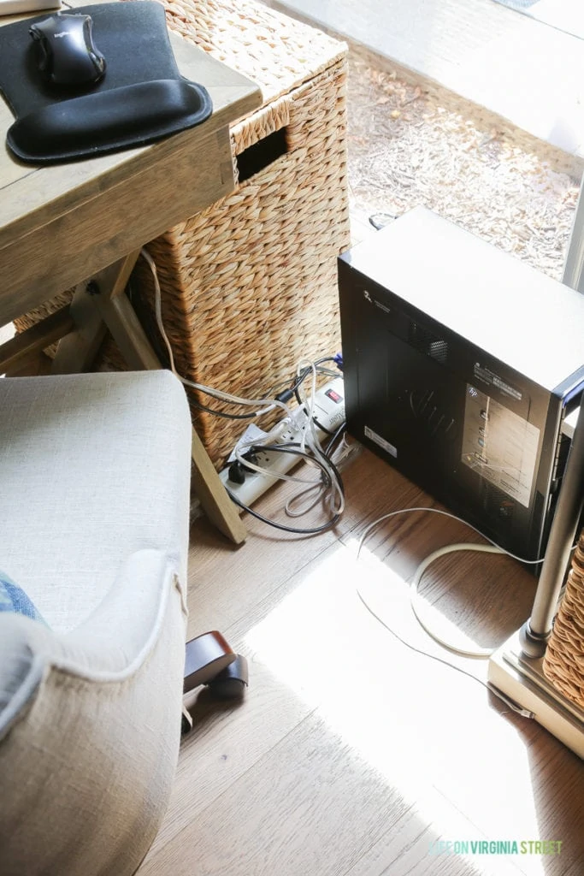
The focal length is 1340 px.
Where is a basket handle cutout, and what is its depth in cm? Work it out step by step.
Pixel: (261, 154)
Opposite edges: (238, 174), (286, 135)
Apparent size = √((286 − 238)² + (174 − 135)²) = 62 px
True size ≈ 8.7 cm
Distance from the camera = focal length × true size / apparent size = 1340 × 8.7 / 62 = 188.0 cm
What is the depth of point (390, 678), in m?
1.922
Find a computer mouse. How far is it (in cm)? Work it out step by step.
Pixel: (67, 50)
Opposite edges: (48, 19), (89, 84)
Apparent size = √((89 − 48)² + (84 − 19)²) = 77 px
True size ≈ 9.0 cm
Distance from the camera = focal length × true size / apparent size = 1340 × 9.0 / 77 = 156.6 cm
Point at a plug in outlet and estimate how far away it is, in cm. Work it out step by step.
Pixel: (287, 460)
Opposite edges: (234, 498), (343, 391)
Apparent size = √((343 − 234)² + (498 − 391)²) = 153 px
True size ≈ 24.4 cm
Distance from the camera = focal length × true size / apparent size = 1340 × 24.4 / 153 = 213.7 cm
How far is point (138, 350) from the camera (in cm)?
189.3
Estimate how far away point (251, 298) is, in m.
1.985
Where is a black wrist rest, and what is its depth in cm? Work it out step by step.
Pixel: (108, 121)
Opposite edges: (8, 144), (209, 98)
Apparent size = √((209 − 8)² + (144 − 98)²) = 206 px
True size ≈ 23.4 cm
Distance from the camera = focal length × true size / apparent size = 1340 × 23.4 / 206 = 152.2 cm
